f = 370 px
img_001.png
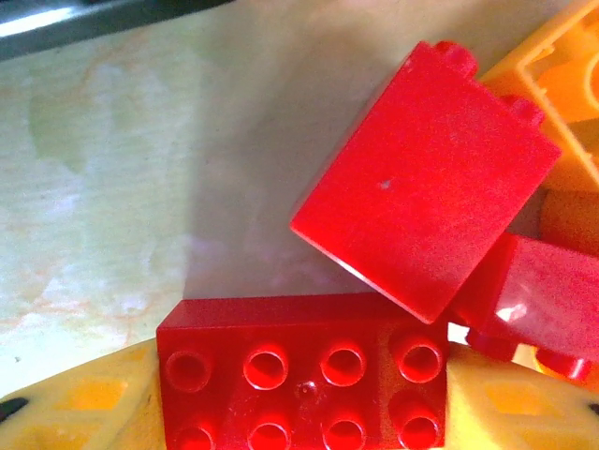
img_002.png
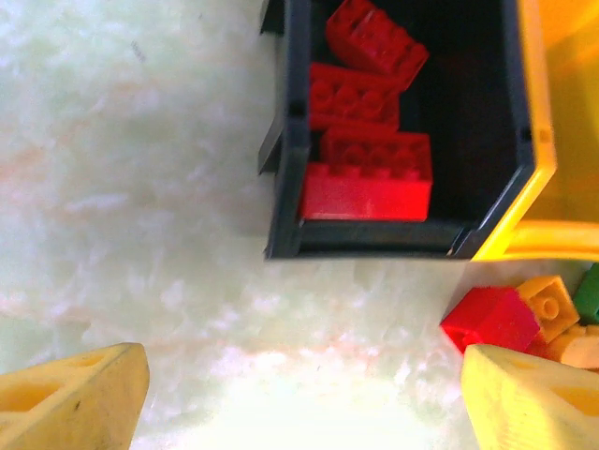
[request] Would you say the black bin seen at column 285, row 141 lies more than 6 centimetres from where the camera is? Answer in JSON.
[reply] {"result": true}
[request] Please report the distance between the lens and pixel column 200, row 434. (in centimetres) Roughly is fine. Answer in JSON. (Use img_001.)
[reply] {"result_cm": 8}
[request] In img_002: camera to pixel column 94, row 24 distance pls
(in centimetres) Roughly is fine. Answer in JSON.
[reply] {"result_cm": 20}
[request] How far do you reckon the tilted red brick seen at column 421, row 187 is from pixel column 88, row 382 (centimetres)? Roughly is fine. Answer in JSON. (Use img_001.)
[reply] {"result_cm": 7}
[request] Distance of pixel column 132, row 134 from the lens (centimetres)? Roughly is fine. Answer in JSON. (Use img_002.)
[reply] {"result_cm": 20}
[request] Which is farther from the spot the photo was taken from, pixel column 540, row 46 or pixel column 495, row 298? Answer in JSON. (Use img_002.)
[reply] {"result": "pixel column 495, row 298"}
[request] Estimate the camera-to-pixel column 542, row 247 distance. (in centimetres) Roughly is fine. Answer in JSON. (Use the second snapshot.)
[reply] {"result_cm": 22}
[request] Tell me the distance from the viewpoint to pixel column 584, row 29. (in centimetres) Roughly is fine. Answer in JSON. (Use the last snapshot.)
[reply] {"result_cm": 26}
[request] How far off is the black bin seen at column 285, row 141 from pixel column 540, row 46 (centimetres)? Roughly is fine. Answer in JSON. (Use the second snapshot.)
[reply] {"result_cm": 14}
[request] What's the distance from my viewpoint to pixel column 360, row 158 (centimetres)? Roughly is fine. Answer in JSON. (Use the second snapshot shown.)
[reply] {"result_cm": 21}
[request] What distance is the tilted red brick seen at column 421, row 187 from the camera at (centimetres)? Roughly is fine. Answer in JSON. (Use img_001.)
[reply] {"result_cm": 6}
